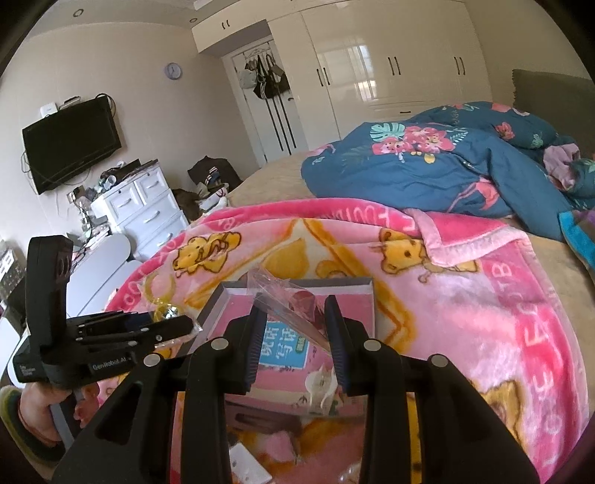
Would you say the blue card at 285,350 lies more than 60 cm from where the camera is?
no
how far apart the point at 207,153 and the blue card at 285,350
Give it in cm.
about 259.7 cm
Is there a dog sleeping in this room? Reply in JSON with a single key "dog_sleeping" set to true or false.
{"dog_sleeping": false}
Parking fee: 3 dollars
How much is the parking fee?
The parking fee is 3 dollars.
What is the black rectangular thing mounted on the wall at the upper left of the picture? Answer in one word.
Television
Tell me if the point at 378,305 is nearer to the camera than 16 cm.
no
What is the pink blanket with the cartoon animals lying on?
The pink blanket is lying on the bed.
